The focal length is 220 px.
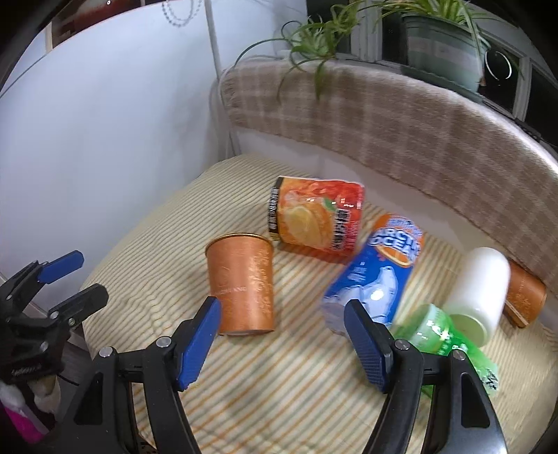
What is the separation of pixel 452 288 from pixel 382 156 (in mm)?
179

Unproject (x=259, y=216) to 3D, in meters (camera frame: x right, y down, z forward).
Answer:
(-0.029, -0.036, 0.298)

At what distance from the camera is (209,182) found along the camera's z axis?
0.374 m

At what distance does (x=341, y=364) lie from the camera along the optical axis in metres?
0.170

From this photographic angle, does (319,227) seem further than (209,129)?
No

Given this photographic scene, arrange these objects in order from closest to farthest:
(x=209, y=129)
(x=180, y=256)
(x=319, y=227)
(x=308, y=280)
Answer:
(x=319, y=227)
(x=308, y=280)
(x=180, y=256)
(x=209, y=129)

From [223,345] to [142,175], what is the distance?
34.5 centimetres

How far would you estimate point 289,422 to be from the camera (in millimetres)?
139

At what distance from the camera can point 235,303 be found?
0.542 feet

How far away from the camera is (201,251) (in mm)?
266

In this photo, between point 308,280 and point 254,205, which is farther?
point 254,205

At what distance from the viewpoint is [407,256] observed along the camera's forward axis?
17.3cm

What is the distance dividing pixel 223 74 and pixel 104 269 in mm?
412

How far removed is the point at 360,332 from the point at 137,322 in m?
0.248

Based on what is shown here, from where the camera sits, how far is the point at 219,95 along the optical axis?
35.3 cm

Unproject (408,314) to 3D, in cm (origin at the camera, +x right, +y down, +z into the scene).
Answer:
(13.7, 7.7, 19.1)

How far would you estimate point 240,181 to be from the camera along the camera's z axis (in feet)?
1.178
